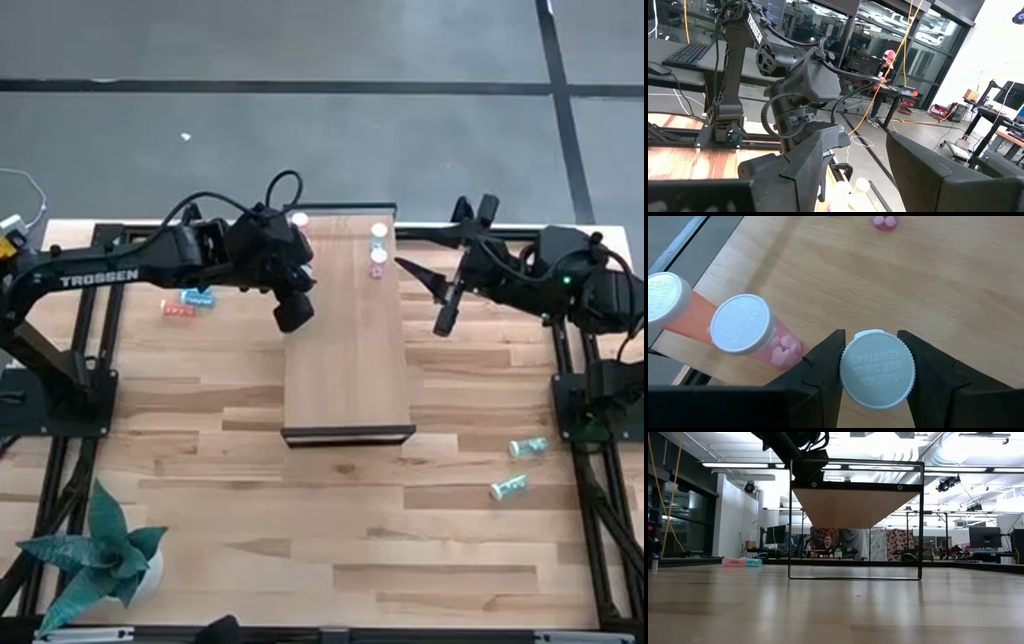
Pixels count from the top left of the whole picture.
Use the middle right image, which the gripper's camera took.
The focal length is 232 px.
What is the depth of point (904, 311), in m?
0.16
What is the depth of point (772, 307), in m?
0.17
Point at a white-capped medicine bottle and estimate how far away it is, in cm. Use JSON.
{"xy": [877, 370], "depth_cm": 8.0}
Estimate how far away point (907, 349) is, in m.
0.08
